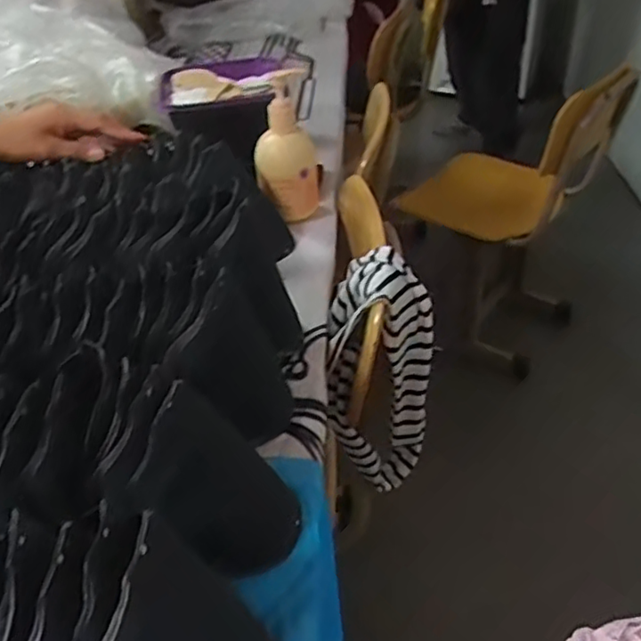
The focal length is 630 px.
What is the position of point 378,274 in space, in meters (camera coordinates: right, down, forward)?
(0.055, -0.043, 0.598)

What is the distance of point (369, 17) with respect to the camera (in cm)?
234.6

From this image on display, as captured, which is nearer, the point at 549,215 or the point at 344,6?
the point at 549,215

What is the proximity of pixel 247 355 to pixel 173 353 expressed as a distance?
2.65 inches

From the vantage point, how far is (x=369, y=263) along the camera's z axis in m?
0.604

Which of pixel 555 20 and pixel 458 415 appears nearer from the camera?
pixel 458 415

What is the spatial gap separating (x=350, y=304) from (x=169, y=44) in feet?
3.212

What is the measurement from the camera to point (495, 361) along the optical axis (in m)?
1.373

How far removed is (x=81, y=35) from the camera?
1.028 m

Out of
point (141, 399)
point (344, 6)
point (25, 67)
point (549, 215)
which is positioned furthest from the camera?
point (344, 6)

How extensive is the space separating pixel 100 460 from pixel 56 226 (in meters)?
0.248

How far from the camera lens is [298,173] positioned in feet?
2.419

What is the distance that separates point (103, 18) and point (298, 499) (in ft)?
3.438

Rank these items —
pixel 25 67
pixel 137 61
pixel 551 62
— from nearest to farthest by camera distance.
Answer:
pixel 25 67
pixel 137 61
pixel 551 62

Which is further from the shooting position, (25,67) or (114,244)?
(25,67)

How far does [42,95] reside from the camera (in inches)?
35.40

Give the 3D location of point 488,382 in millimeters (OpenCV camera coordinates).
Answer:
(375, 138, 1414)

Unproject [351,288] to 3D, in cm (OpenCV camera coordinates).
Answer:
(3.0, -3.2, 62.0)

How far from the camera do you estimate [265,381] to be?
1.702 feet

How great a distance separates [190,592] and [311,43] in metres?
1.157

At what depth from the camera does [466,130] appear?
1870mm

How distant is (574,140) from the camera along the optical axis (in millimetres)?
1008

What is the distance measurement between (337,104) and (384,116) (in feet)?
0.644
